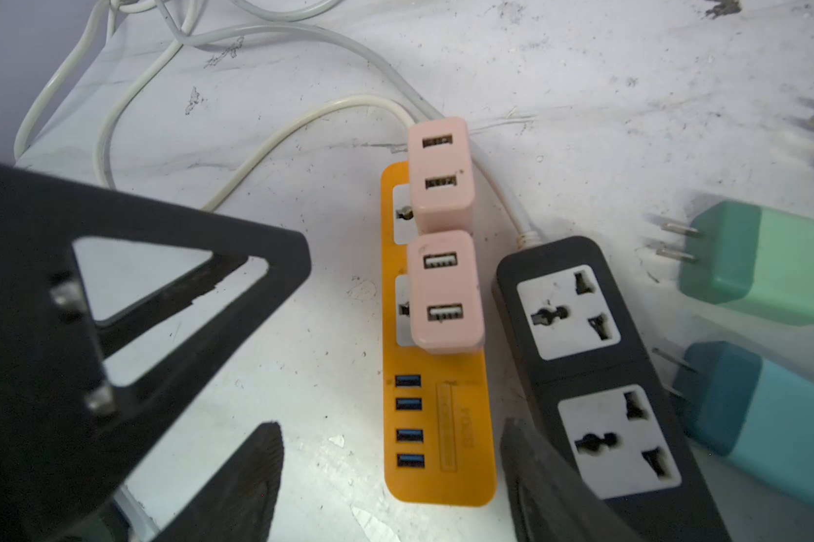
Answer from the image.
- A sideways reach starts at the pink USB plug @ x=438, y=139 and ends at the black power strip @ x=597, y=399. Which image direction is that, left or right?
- Right.
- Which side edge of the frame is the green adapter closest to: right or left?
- Right.
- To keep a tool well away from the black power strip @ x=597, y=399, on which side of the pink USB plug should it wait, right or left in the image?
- Left.
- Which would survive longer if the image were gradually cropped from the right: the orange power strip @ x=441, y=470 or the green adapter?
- The orange power strip.
